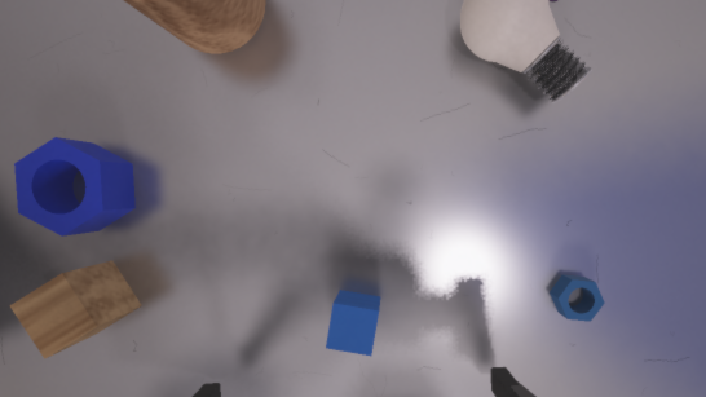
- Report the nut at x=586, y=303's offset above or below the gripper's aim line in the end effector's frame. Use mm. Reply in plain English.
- A correction of 31 mm up.
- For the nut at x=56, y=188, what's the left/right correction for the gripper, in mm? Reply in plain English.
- For the nut at x=56, y=188: 121 mm left.
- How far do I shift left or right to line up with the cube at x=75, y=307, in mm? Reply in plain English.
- Approximately 101 mm left.
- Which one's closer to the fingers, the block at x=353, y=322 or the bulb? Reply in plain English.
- It's the block.
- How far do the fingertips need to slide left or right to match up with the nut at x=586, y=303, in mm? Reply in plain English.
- 93 mm right, more or less.
